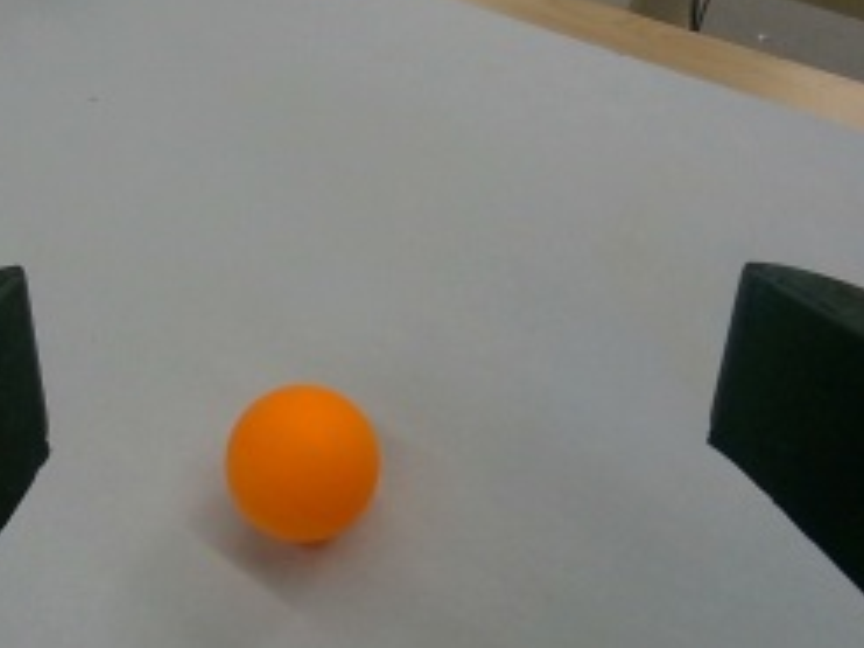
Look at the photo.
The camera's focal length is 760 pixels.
**Question:** For a two-finger grasp, how wide is the orange ball?
**Answer:** ~3.8 centimeters

**Question:** What depth would a depth sensor at the camera report for the orange ball?
**Answer:** ~18.3 centimeters

